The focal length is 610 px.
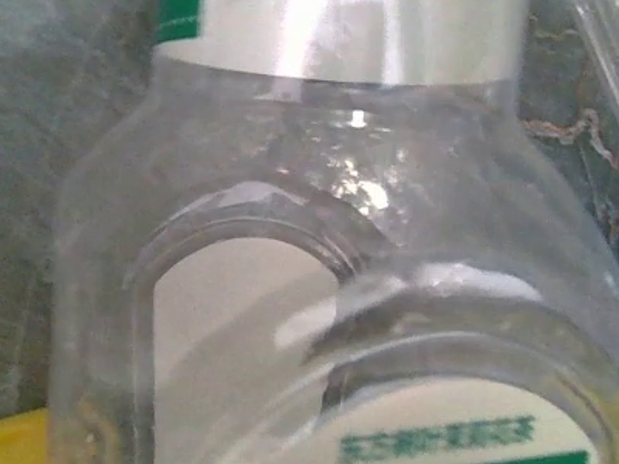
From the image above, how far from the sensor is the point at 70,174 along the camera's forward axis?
0.288 ft

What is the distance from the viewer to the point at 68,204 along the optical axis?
8.8 centimetres

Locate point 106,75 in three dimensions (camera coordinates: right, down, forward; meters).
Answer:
(-0.030, -0.023, 0.087)

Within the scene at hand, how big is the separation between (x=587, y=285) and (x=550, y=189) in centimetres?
2.2

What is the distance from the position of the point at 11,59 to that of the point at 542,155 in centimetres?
9.3

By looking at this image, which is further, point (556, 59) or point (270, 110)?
point (556, 59)

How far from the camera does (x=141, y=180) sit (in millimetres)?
87

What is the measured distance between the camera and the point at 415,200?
0.104 meters

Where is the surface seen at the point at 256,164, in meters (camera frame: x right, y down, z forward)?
(-0.008, -0.010, 0.088)

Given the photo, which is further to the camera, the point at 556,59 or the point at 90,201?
the point at 556,59

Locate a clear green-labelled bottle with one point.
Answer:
[338, 290]

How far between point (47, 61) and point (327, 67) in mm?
42

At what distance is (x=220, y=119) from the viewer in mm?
90

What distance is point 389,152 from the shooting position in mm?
102

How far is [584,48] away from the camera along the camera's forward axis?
0.116 meters

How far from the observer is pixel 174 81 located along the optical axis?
0.292 ft

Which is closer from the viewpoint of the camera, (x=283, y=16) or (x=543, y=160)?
(x=283, y=16)
